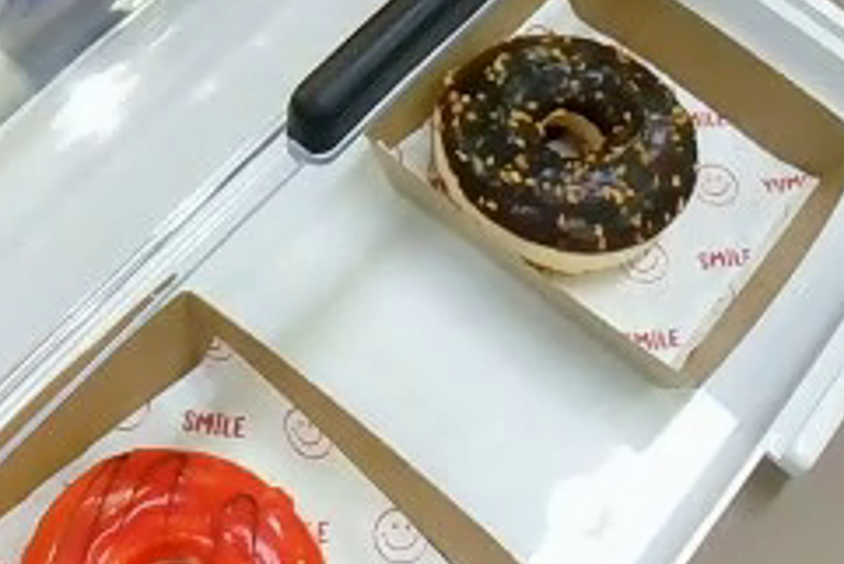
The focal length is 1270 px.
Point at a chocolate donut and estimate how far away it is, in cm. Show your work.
Location: (558, 138)
Endpoints: (478, 60), (654, 236)
Apparent span = sqrt((654 - 478)^2 + (236 - 60)^2) = 249 px
Physical span: about 8.9 cm
Depth = focal length * physical span / apparent span = 1270 * 8.9 / 249 = 45.4 cm
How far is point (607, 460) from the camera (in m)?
0.417
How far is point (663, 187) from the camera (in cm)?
42.8
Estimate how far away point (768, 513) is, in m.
0.422
